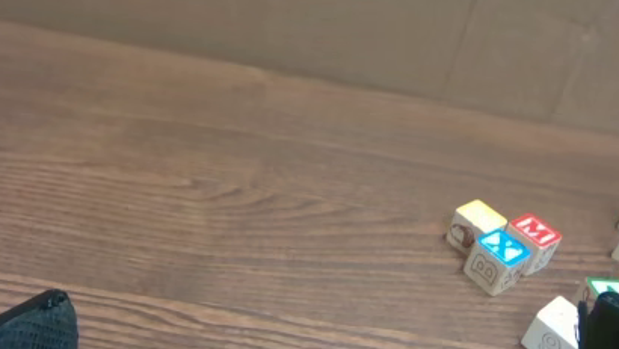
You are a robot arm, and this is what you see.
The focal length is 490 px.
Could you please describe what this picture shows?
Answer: The picture shows a brown wood-grain surface with several small letter blocks grouped toward the right, and dark gripper tips at the lower corners.
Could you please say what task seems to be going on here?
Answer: Possibly picking up or arranging letter blocks
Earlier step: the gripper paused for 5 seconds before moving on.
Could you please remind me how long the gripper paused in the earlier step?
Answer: 5 seconds
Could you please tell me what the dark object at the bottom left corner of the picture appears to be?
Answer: It appears to be the dark tip of one of the gripper's fingers.
Looking at the gripper, is the blue block located at 498,256 off to its left or its right?
Answer: right
From the camera, how far is the blue block located at 498,256? Spell it out.
Answer: thirty-four centimetres
Starting from the current fingertip position, how should the arm move in the gripper frame to reach the cream block located at 551,331? Spell it out.
Answer: right fourteen centimetres / down sixteen centimetres / forward fourteen centimetres
